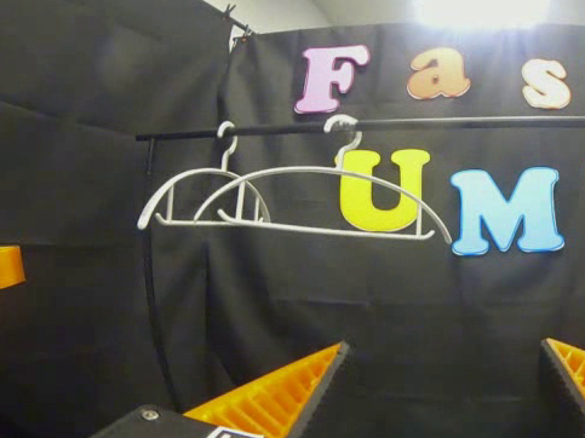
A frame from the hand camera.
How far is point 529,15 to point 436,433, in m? 3.126
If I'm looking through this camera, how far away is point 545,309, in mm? 942
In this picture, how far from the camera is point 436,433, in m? 1.035
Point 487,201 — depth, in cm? 107.5
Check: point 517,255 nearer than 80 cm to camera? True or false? false
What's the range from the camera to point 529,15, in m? 2.153
